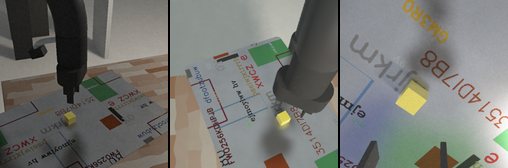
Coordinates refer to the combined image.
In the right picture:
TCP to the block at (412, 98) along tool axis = 5.8 centimetres
